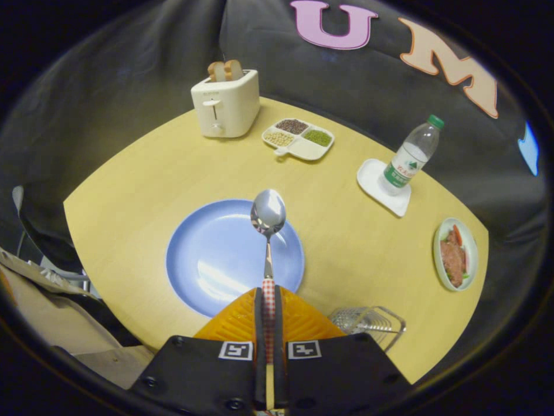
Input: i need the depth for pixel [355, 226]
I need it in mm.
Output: about 331 mm
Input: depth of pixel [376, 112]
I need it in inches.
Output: about 18.7 in
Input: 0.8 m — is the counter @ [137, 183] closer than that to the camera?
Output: yes
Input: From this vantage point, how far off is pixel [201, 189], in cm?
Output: about 36.0 cm
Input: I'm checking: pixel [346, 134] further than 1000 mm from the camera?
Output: no
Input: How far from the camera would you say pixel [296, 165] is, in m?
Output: about 0.408 m
